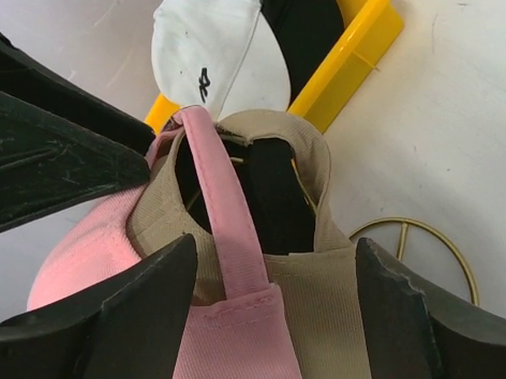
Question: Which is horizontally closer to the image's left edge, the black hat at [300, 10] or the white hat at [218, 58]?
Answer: the white hat

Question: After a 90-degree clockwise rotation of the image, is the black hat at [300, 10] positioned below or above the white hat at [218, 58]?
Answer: below

